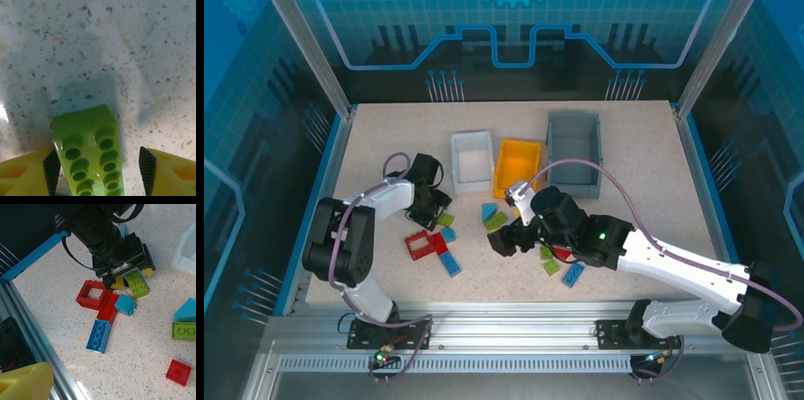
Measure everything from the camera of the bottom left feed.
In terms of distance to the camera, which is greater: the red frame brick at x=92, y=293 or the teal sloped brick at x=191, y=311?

The red frame brick

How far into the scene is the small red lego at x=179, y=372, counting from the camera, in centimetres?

26.7 cm

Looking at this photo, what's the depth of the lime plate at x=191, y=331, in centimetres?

30.6 cm

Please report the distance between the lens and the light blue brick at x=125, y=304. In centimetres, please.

34.8 cm

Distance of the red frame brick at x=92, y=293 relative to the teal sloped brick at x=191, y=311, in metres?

0.233 m

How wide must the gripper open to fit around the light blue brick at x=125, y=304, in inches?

1.6 in

